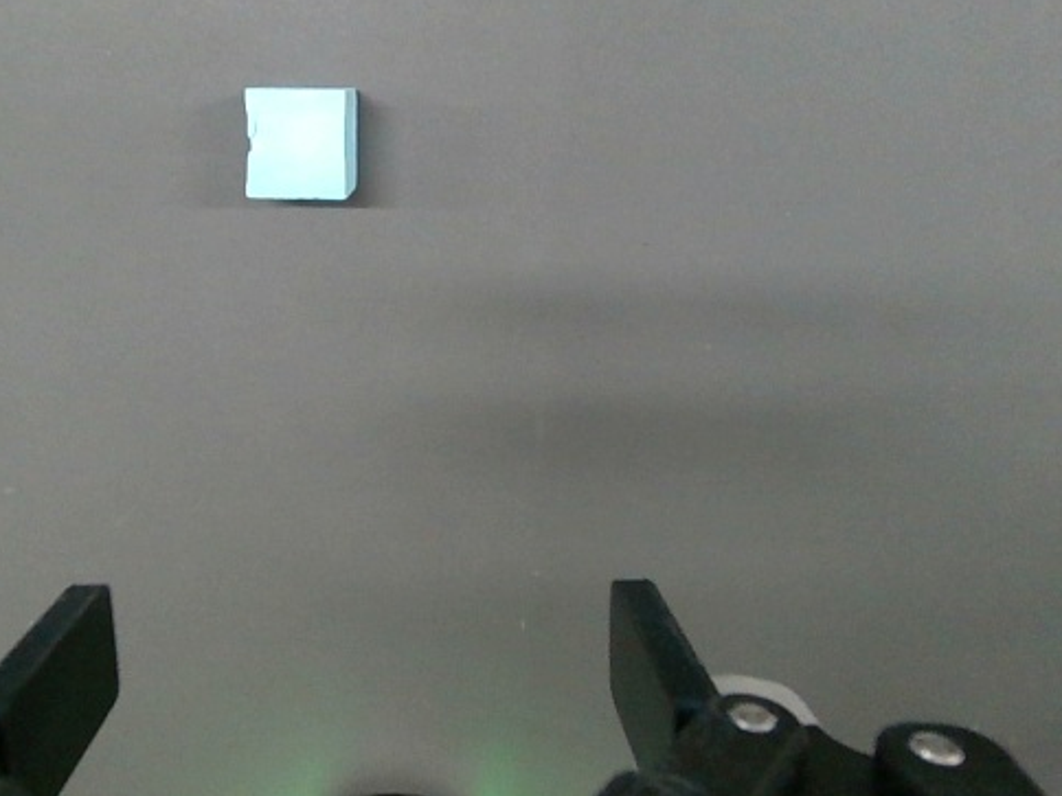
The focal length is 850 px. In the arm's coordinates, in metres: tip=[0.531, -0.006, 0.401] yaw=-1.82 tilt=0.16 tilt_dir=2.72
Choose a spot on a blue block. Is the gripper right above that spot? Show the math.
Blue block: pixel (303, 130)
Going straight down, the gripper lands at: (420, 257)
Gap right in the image ≈ -0.064 m
Gap up in the image ≈ 0.085 m
Image right, in the arm's axes = (cos(yaw), sin(yaw)) = (cos(-1.82), sin(-1.82)) = (-0.247, -0.969)
Image up, in the arm's axes = (-sin(yaw), cos(yaw)) = (0.969, -0.247)
Move = gap right · image right + gap up · image up = -0.064 · (-0.247, -0.969) + 0.085 · (0.969, -0.247) = (0.098, 0.041) m
Target = tip + move = (0.531, -0.006) + (0.098, 0.041) = (0.629, 0.035) m
Length of the move = √(0.098² + 0.041²) = 0.106 m
Lined up (within 0.02 m)? 0.106 ≥ 0.02, so no
